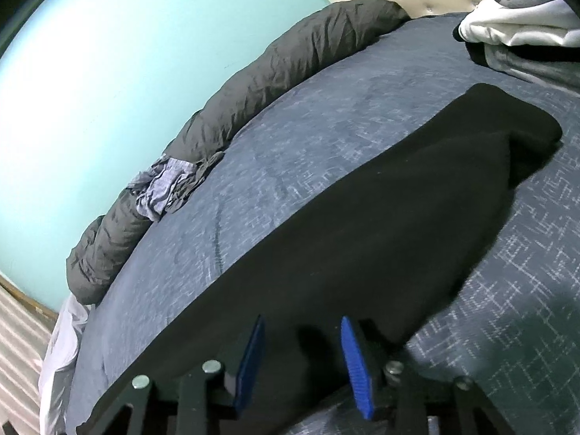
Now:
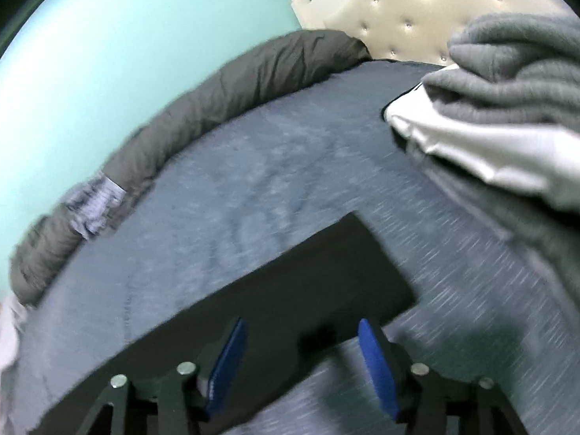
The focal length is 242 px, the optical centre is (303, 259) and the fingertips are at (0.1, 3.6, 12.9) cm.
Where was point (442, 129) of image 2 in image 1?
[516, 16]
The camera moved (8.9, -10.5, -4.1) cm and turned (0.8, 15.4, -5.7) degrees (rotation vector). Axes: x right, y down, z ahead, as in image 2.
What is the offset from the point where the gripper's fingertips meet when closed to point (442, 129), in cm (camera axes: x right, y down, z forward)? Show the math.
In image 1: (516, 16)
Lens distortion: too large to triangulate
Estimated depth ≈ 15.8 cm
Right of the camera ≈ 11.8 cm
Down from the camera ≈ -11.0 cm
From the fingertips = (right, down, depth) - fingertips = (11.8, -11.0, 15.8) - (0.1, 3.6, 12.9) = (11.7, -14.6, 2.9) cm
Is that point where the fingertips would close? no
